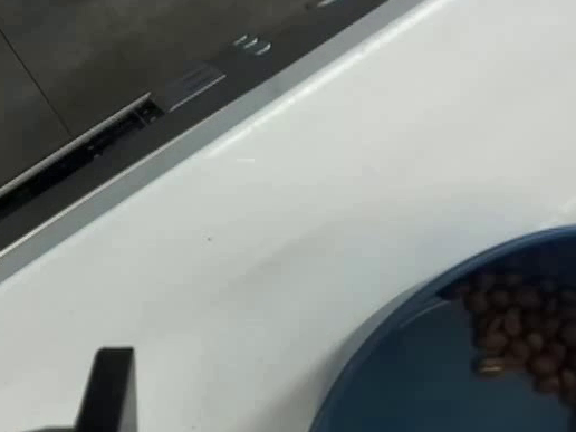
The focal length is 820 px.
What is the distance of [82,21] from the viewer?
1.057 m

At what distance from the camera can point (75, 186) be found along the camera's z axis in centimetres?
31.1

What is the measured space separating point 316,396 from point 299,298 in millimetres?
39

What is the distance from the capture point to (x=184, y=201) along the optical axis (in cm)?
27.2

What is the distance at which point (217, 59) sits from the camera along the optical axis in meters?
0.371

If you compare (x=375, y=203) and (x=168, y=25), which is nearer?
(x=375, y=203)

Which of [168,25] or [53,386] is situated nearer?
[53,386]

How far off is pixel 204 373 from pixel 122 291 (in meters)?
0.043

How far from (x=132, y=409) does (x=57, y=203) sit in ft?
0.594

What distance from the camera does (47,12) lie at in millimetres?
1044

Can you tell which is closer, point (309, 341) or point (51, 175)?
point (309, 341)

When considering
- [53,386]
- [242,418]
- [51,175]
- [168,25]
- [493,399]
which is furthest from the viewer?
[168,25]

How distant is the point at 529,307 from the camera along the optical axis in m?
0.317

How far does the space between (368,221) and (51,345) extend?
0.118 m

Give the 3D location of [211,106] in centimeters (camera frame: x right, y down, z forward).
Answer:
(-2.9, -4.1, 30.7)

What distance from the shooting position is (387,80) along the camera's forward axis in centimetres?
28.5

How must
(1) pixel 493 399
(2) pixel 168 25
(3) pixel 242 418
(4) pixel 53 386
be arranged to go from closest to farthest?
(4) pixel 53 386 < (3) pixel 242 418 < (1) pixel 493 399 < (2) pixel 168 25

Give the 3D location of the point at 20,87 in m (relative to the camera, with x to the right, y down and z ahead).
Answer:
(-0.350, -0.168, 1.055)

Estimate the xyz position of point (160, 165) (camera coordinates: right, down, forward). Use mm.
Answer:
(-44, -17, 279)

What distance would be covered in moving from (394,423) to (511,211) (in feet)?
0.296

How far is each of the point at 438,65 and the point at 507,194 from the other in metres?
0.055

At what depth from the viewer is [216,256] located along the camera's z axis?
0.280m

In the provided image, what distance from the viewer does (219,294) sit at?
0.926 feet
